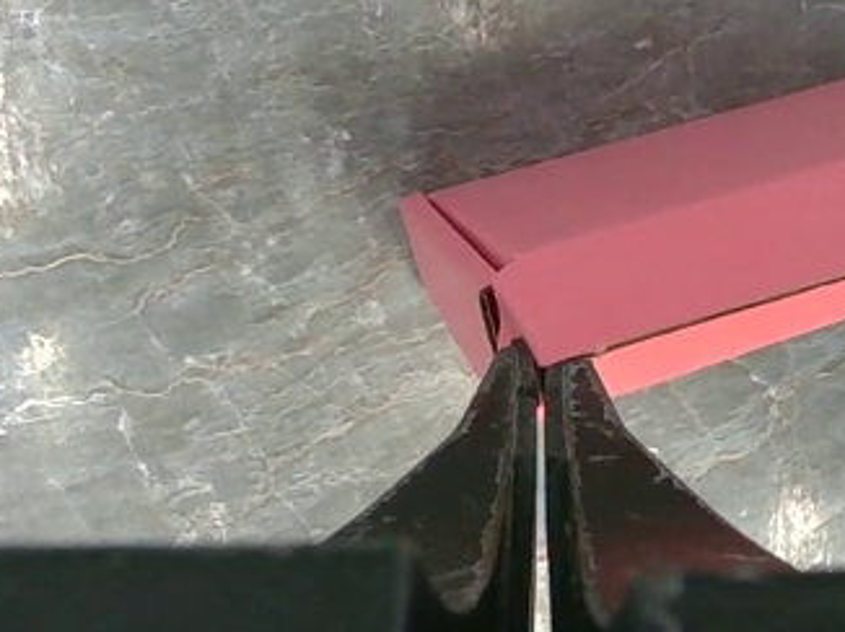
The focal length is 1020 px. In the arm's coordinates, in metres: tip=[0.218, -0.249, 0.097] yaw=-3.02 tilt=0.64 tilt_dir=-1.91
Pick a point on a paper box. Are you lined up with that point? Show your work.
Paper box: pixel (672, 252)
Going straight down, the gripper lands at: (456, 265)
Error right in the image ~ 0.025 m
Error up in the image ~ 0.014 m
Image right, in the arm's axes = (cos(yaw), sin(yaw)) = (cos(-3.02), sin(-3.02)) = (-0.993, -0.121)
Image up, in the arm's axes = (-sin(yaw), cos(yaw)) = (0.121, -0.993)
Move = error right * image right + error up * image up = 0.025 * (-0.993, -0.121) + 0.014 * (0.121, -0.993) = (-0.023, -0.017) m
New position = tip + move = (0.218, -0.249) + (-0.023, -0.017) = (0.195, -0.266) m
Distance to move = sqrt((-0.023)**2 + (-0.017)**2) = 0.029 m
Lined up (within 0.02 m)? 0.029 >= 0.02, so no
